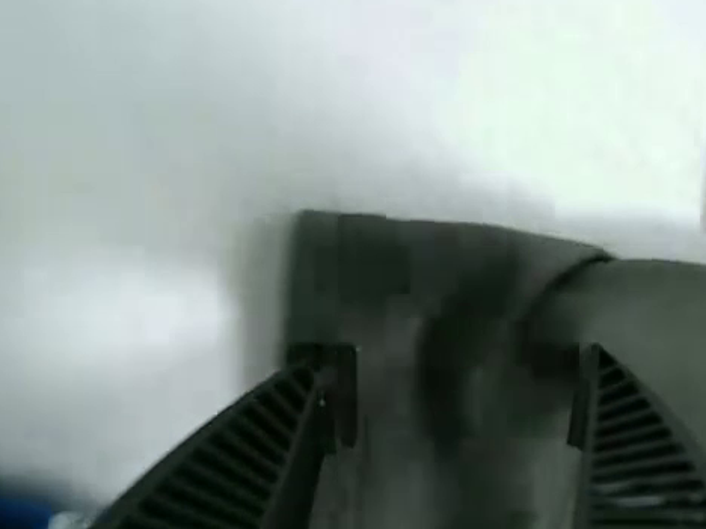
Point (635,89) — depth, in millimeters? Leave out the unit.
126

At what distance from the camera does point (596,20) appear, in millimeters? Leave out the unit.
122

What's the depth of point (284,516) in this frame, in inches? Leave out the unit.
3.8

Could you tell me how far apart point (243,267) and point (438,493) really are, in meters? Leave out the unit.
0.063

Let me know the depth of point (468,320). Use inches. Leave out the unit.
5.3

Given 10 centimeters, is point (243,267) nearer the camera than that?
no

